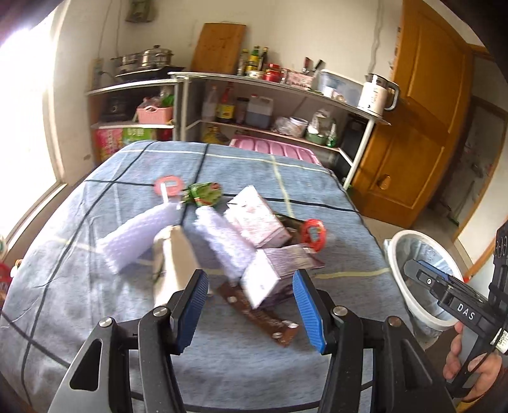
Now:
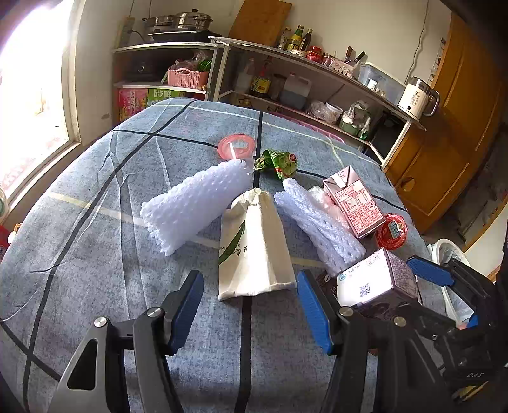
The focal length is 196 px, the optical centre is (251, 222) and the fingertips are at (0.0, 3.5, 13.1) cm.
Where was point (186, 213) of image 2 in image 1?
[126, 247]
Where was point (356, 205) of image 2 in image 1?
[255, 219]
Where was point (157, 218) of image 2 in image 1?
[108, 251]
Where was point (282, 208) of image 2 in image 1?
[199, 232]
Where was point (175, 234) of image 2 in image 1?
[120, 261]
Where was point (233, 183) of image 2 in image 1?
[160, 219]
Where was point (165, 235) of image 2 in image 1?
[113, 262]
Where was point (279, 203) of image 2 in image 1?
[198, 228]
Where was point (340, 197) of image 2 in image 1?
[242, 214]
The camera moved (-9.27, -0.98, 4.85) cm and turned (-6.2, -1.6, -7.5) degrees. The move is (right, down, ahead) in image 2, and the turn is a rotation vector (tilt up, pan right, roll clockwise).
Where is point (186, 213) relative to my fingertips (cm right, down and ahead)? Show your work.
In image 1: (126, 247)
Lens distortion: too large to triangulate
Depth by eye ~ 13.2 cm
Right of the camera ~ -4.6 cm
Down from the camera ~ -0.6 cm
From the fingertips = (right, down, depth) - fingertips = (-4.6, -0.6, 13.2) - (0.0, 3.5, 13.1) = (-4.6, -4.1, 0.1) cm
Would closing now pinch that exact spot? no
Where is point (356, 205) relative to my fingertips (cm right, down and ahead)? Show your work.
In image 1: (255, 219)
Lens distortion: too large to triangulate
Depth by eye ~ 17.3 cm
Right of the camera ~ 10.4 cm
Down from the camera ~ -1.7 cm
From the fingertips = (right, down, depth) - fingertips = (10.4, -1.7, 17.3) - (0.0, 3.5, 13.1) = (10.4, -5.2, 4.2) cm
Would closing now pinch that exact spot? no
